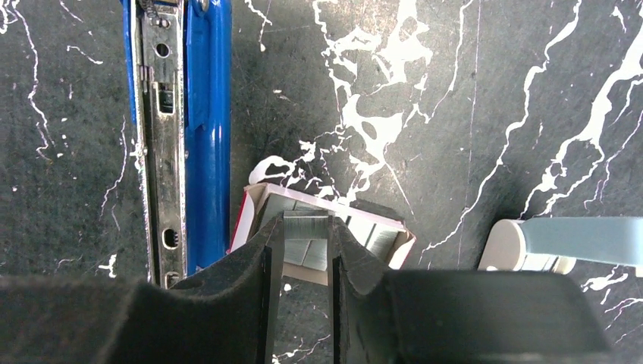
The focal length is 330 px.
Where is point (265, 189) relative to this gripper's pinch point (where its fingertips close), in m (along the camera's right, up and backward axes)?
(-0.018, 0.016, 0.000)

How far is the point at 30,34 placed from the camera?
0.408 feet

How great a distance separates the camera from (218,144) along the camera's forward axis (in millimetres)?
138

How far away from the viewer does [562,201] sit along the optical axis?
16.5 centimetres

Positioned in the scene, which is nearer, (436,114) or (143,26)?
(143,26)

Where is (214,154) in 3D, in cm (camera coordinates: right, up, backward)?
(-4.5, 1.3, -13.8)

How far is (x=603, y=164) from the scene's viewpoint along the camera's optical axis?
158 millimetres

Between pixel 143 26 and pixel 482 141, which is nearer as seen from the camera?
pixel 143 26

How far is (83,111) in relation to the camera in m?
0.14

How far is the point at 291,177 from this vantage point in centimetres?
15.3

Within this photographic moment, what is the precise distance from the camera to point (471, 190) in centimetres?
16.0

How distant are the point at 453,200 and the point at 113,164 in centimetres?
16.0

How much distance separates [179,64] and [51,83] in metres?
0.07

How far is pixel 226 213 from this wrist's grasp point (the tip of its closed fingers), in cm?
3.8

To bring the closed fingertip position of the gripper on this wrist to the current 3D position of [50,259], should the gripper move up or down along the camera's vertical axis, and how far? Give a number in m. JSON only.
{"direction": "down", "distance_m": 0.020}

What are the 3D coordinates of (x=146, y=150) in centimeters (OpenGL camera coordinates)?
(-6.1, 1.2, -11.4)

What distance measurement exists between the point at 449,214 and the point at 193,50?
13.4 cm

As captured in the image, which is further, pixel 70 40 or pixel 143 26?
pixel 70 40

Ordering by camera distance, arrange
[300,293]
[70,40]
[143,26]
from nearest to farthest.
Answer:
[143,26], [70,40], [300,293]

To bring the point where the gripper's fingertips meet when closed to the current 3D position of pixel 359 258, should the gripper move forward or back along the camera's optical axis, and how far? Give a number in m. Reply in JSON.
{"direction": "back", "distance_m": 0.056}

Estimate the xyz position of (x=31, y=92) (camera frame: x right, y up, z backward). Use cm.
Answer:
(-11.8, 3.8, -13.2)

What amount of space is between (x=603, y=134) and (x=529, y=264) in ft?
0.23

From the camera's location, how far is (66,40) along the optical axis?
0.13 metres

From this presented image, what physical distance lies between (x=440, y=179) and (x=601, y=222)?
62 mm

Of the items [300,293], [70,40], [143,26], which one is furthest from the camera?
[300,293]

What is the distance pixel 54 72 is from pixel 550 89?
8.17 inches

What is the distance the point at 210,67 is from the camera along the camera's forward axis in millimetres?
124
